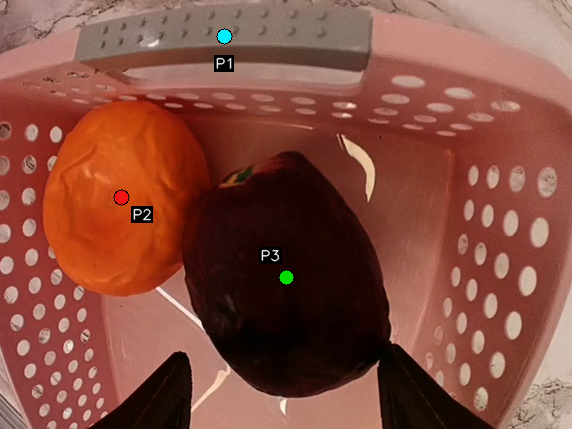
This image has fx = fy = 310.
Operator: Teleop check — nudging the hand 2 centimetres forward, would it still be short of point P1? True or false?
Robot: false
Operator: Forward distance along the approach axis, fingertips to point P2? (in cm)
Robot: Around 3.1 centimetres to go.
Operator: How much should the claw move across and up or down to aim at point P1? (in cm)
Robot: Translate 1.3 centimetres left and 9.6 centimetres up.
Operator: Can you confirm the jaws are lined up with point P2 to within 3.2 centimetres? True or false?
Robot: false
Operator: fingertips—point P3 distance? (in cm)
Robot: Around 4.0 centimetres to point P3.
